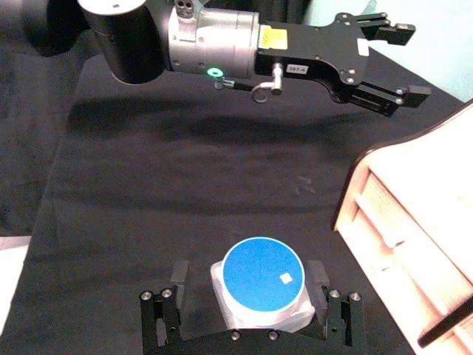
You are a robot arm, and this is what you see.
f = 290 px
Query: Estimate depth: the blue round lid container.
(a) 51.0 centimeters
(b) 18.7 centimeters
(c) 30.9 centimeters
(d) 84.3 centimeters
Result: b
